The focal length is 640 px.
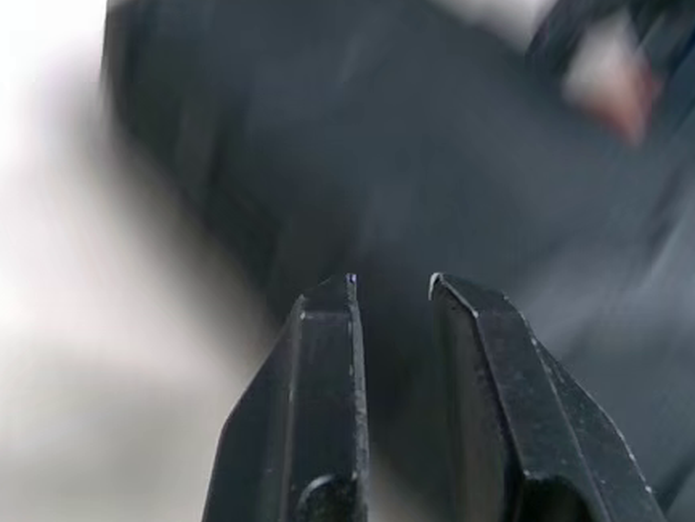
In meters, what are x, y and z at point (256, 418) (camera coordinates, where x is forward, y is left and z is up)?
(0.068, 0.010, -0.017)

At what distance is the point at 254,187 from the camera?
17.5 centimetres

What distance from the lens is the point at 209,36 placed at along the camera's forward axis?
192mm

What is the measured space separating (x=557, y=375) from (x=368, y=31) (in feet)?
0.557

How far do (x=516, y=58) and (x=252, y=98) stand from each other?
101 mm

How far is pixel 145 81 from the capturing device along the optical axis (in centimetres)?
18.9

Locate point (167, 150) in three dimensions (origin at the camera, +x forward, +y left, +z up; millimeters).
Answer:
(185, 52, 32)

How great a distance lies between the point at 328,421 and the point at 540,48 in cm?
21.3

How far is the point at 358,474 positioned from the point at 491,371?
0.79 inches

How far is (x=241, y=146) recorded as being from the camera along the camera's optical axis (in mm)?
178

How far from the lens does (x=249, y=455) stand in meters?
0.064

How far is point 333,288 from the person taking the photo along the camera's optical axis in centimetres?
8.8

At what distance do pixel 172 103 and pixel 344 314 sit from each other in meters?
0.130

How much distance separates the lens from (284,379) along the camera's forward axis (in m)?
0.070

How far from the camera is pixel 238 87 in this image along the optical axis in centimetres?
18.2

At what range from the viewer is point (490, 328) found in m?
0.076

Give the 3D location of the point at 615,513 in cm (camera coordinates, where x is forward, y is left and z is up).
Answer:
(5.9, -2.5, -2.4)
